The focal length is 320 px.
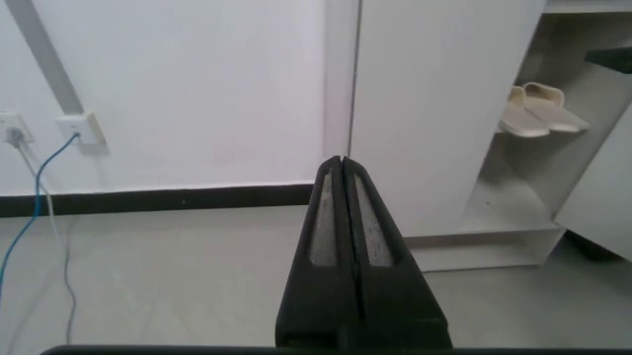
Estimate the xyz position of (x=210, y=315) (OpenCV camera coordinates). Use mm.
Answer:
(-192, 257, 610)

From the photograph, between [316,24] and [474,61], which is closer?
[474,61]

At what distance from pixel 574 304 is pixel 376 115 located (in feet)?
1.98

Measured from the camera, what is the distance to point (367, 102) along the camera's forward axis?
1.381ft

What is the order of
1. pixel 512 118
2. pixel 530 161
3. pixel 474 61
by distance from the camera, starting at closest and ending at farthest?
1. pixel 474 61
2. pixel 512 118
3. pixel 530 161

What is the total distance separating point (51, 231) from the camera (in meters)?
0.75

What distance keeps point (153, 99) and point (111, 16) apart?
154mm

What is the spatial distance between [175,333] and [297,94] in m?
0.51

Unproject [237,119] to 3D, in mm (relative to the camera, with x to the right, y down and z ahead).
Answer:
(-157, -129, 680)

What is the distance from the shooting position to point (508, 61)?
40.5 cm

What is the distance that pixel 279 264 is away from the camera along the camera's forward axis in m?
0.69

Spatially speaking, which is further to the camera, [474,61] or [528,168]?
[528,168]

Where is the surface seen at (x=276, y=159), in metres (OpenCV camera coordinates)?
(-0.080, -0.050, 0.742)

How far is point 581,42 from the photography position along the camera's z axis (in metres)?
0.55

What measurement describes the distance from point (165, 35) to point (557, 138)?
759 millimetres

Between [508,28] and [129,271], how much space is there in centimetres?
78.4

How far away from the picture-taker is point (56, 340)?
1.866 ft

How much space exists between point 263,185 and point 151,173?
0.839 feet

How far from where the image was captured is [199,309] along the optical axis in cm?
61.9

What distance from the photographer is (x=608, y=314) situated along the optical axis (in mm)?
629

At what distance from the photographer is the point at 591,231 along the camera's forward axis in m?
0.57

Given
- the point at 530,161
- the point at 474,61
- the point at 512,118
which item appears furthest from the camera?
the point at 530,161
